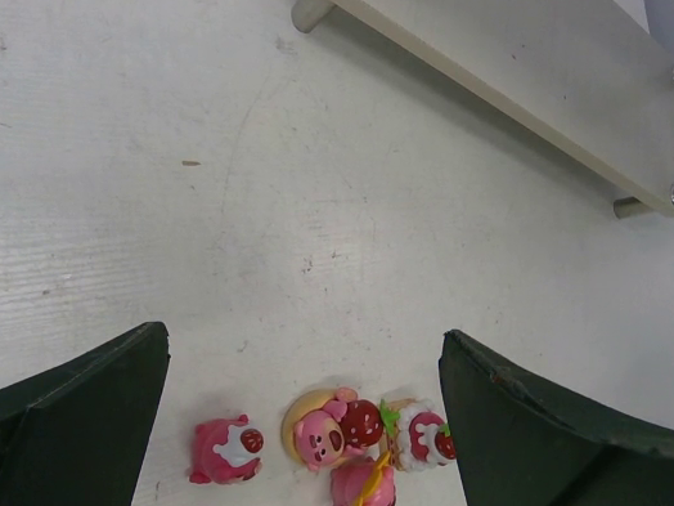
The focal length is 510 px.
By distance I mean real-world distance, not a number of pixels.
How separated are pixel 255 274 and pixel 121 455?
9.70 inches

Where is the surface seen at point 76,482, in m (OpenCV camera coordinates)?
(-0.050, 0.043, 0.091)

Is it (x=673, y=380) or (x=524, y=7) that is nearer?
(x=524, y=7)

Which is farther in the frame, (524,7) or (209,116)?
(524,7)

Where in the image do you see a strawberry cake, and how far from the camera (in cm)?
(425, 431), 36.3 cm

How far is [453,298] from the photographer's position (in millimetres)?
459

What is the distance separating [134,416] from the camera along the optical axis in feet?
0.397

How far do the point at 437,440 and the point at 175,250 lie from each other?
0.225 meters

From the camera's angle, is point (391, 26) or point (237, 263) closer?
point (237, 263)

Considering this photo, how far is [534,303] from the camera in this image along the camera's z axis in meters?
0.522

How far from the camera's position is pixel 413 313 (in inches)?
16.99

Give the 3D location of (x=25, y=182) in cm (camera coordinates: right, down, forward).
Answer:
(-18.0, -4.1, 28.6)

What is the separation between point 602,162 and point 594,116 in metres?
0.046

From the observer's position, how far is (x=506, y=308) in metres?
0.497

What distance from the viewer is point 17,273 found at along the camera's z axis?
27.6 cm

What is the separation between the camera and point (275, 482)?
0.340 metres

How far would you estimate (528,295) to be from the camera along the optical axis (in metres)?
0.518

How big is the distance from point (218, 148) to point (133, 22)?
9.7 centimetres
